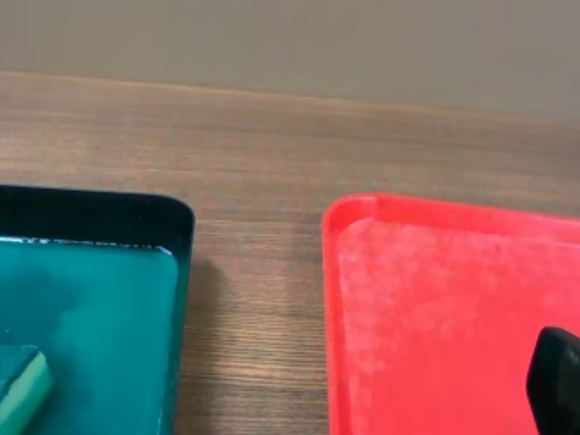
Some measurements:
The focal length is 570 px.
- Looking at this photo, what's the depth of the sponge at column 4, row 370? (in m) Just the number.
= 0.25
- For alignment with the sponge at column 4, row 370, how should the TCP move sideways and vertically in the tool frame? (in m) Just the number. Positive means right and down.
= -0.11, 0.12
